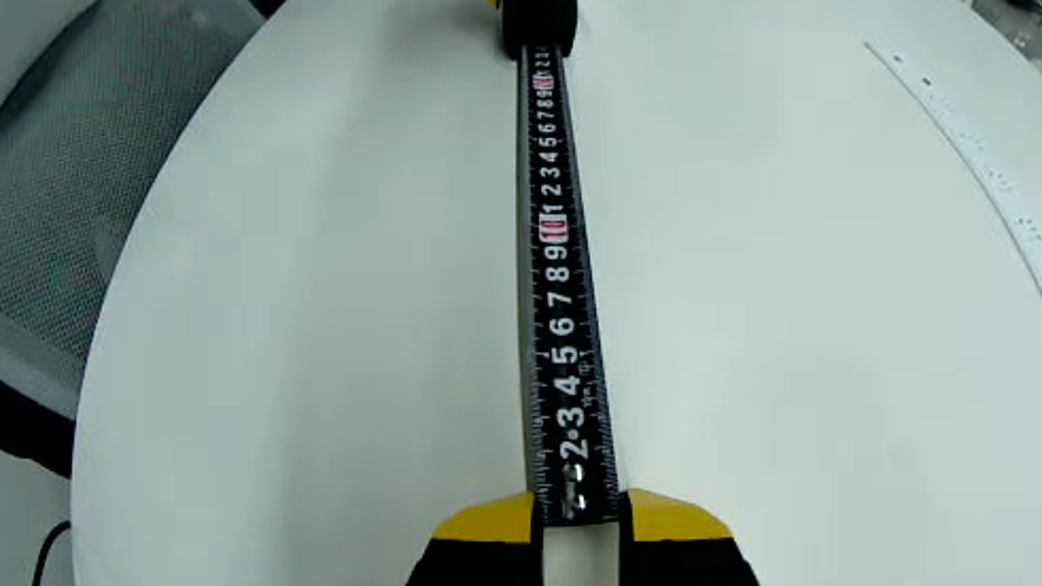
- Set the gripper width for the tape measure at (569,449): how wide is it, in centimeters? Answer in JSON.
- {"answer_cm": 2.4}
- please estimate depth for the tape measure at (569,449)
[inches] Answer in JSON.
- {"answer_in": 4.8}
